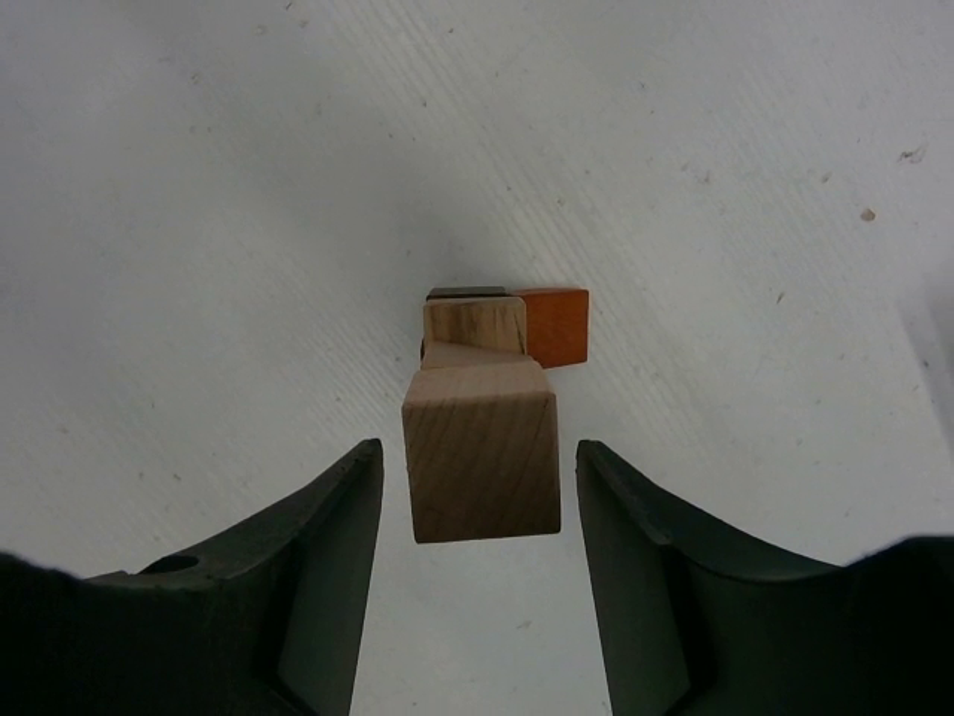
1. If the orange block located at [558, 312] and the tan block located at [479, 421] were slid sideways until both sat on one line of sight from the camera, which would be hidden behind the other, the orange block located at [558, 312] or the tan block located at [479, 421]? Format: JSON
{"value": "the orange block"}
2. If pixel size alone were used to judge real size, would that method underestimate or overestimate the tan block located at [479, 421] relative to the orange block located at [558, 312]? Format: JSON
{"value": "overestimate"}
